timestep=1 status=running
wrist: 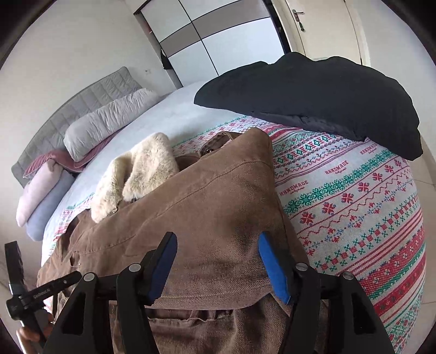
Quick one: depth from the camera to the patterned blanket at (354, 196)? 0.143 metres.
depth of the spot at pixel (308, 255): 0.134 metres.
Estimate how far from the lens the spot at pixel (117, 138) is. 0.985 metres.
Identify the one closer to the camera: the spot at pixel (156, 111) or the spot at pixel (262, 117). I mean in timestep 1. The spot at pixel (262, 117).
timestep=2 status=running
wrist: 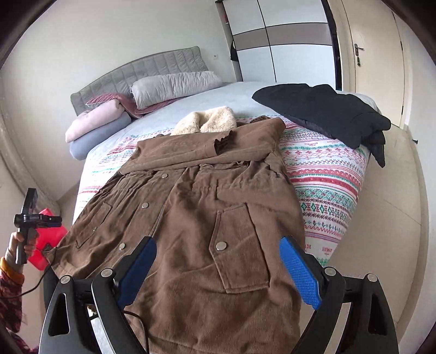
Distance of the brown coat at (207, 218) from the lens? 0.268 metres.
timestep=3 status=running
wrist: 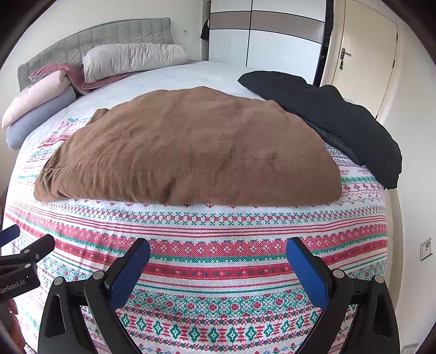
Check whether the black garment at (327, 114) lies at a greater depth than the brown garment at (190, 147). Yep.
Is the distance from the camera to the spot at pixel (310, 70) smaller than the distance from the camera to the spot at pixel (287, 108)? Nope.
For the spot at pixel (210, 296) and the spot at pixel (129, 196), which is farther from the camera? The spot at pixel (129, 196).
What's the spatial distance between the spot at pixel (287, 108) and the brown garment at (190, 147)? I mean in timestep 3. 0.371 metres.
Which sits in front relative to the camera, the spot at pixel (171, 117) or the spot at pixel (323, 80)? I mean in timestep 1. The spot at pixel (323, 80).
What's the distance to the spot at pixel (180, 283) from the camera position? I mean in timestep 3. 0.144 metres.
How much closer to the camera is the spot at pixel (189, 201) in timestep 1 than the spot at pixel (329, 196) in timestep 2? 0.077 metres.
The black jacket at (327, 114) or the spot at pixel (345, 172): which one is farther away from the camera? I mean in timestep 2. The black jacket at (327, 114).
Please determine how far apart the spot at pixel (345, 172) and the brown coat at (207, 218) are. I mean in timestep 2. 0.310 metres.
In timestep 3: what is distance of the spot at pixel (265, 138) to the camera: 0.239 metres.
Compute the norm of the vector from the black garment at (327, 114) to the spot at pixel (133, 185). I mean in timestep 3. 0.478 metres.
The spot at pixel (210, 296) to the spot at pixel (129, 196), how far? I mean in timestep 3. 0.143 metres.
